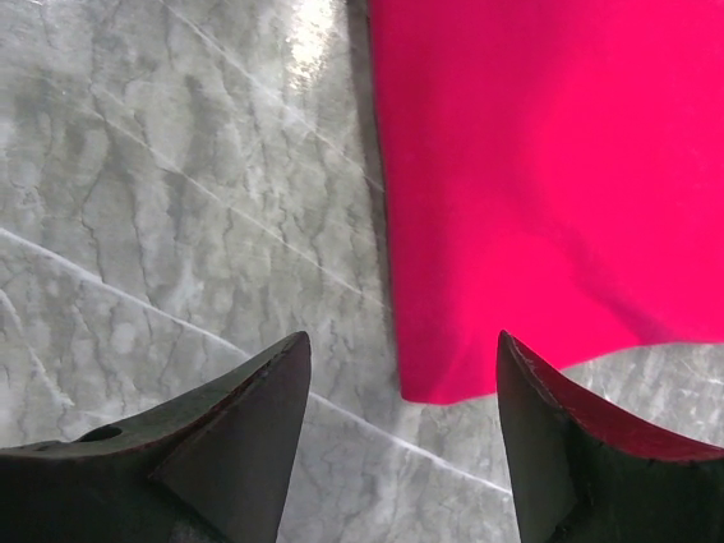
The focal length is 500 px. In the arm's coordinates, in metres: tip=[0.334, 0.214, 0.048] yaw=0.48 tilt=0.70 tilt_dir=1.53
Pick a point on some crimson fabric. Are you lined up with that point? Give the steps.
Crimson fabric: at (600, 145)
Going straight down, the gripper lands at: (365, 308)
Offset right in the image ≈ 0.083 m
Offset up in the image ≈ 0.058 m
Image right, in the arm's axes = (cos(yaw), sin(yaw)) = (cos(0.48), sin(0.48)) = (0.887, 0.462)
Image up, in the arm's axes = (-sin(yaw), cos(yaw)) = (-0.462, 0.887)
Move = offset right × image right + offset up × image up = 0.083 × (0.887, 0.462) + 0.058 × (-0.462, 0.887) = (0.047, 0.090) m
New position = tip + move = (0.334, 0.214) + (0.047, 0.090) = (0.381, 0.304) m
Distance to move = √(0.047² + 0.090²) = 0.102 m
Lined up (within 0.02 m)? 0.102 ≥ 0.02, so no
